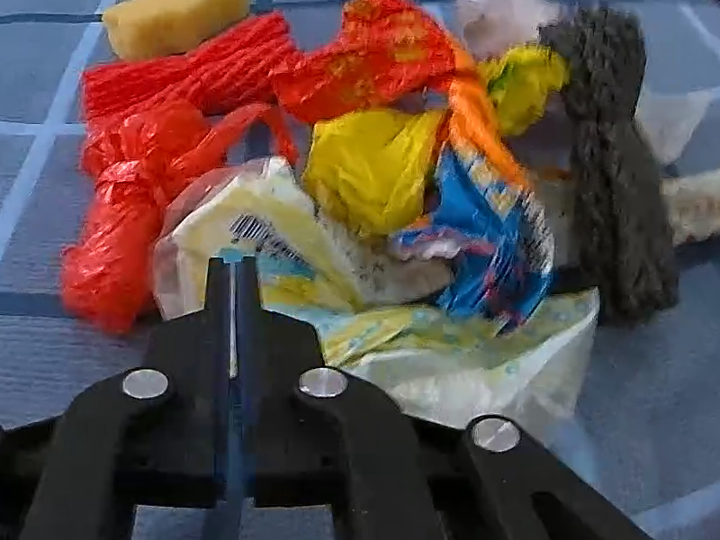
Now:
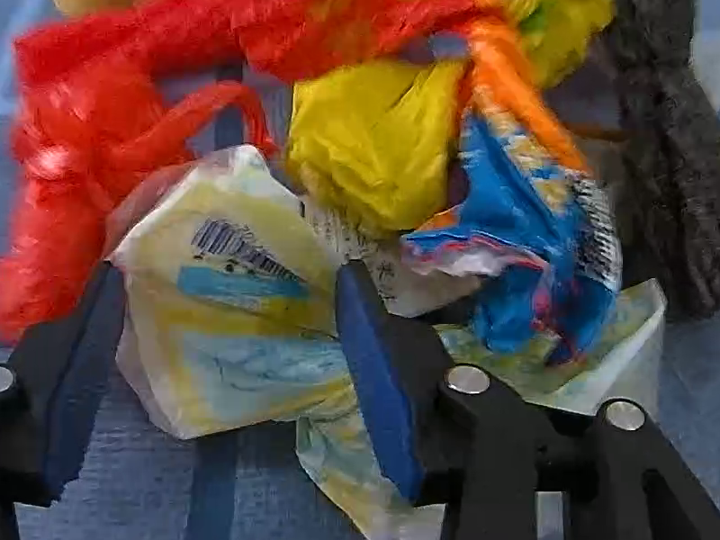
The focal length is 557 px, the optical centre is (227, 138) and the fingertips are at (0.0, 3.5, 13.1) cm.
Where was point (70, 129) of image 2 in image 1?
[141, 146]
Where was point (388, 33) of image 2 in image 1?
[387, 88]
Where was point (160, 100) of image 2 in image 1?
[207, 125]
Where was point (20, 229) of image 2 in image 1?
[94, 222]
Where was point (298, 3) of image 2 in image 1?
[320, 62]
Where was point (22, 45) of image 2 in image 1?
[88, 80]
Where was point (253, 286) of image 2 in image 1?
[274, 266]
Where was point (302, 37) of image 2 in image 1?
[322, 88]
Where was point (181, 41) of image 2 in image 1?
[223, 84]
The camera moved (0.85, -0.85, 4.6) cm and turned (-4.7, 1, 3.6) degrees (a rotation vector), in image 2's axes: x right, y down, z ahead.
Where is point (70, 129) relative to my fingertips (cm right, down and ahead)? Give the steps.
Match in image 1: (141, 146)
Lens distortion: small
Corrected for the turn = (141, 146) rotated by (4.7, -1, -3.6) degrees = (130, 106)
Shift in x = 130 - 70 = 60 px
Pixels from centre = 130 - 227 = -97 px
Depth = (focal length * move right - pixels from centre * move ahead) / shift = (557 * 0.85 - (-97) * 4.6) / 60 = (473.45 - (-446.2)) / 60 = 919.65 / 60 = 15.3 cm
Right of the camera = (x - centre x) * depth / focal length = (70 - 227) * 15.3 / 557 = -4.3 cm
Down from the camera = (y - centre y) * depth / focal length = (129 - 138) * 15.3 / 557 = -0.2 cm
Offset = (right, down, depth) - fingertips = (-4.3, -0.2, 15.3) - (0.0, 3.5, 13.1) = (-4.3, -3.7, 2.2) cm
Would closing now pinch that exact spot? no
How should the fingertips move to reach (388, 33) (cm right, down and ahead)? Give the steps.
Match in image 1: (387, 88)
Lens distortion: small
Corrected for the turn = (387, 88) rotated by (4.7, -1, -3.6) degrees = (373, 32)
Shift in x = 373 - 388 = -15 px
Pixels from centre = 373 - 227 = 146 px
Depth = (focal length * move right - pixels from centre * move ahead) / shift = (557 * 0.85 - 146 * 4.6) / (-15) = (473.45 - 671.6) / (-15) = -198.15 / (-15) = 13.2 cm
Right of the camera ~ 4.0 cm
Down from the camera ~ -2.6 cm
Offset = (right, down, depth) - fingertips = (4.0, -2.6, 13.2) - (0.0, 3.5, 13.1) = (4.0, -6.1, 0.1) cm
Would closing now pinch that exact spot? no
